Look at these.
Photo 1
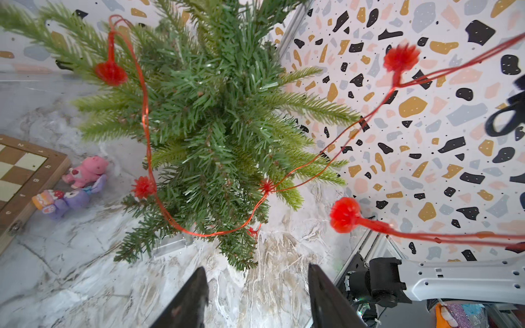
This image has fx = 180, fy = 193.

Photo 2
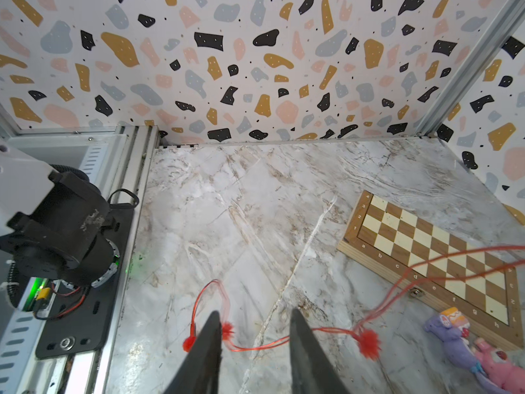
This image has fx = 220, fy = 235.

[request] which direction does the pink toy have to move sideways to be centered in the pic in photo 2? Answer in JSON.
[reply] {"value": "left"}
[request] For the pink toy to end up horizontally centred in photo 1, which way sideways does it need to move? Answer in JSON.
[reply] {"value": "right"}
